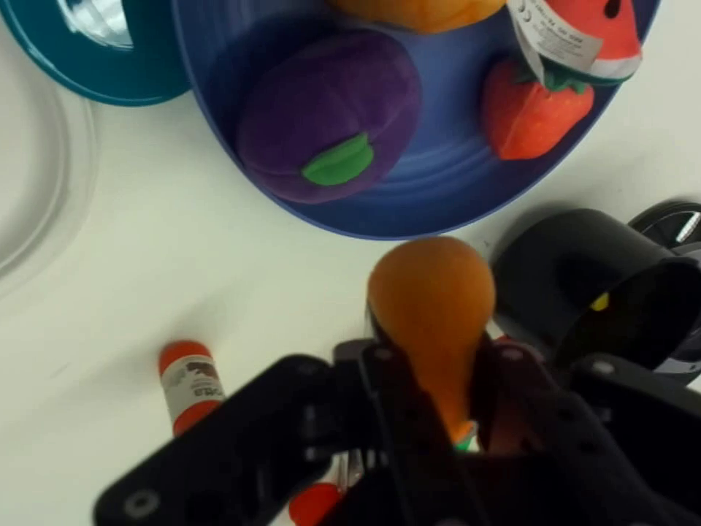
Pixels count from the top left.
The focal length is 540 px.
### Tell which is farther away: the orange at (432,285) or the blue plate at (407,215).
the blue plate

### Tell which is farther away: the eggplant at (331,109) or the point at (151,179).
the point at (151,179)

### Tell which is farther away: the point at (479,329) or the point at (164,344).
the point at (164,344)

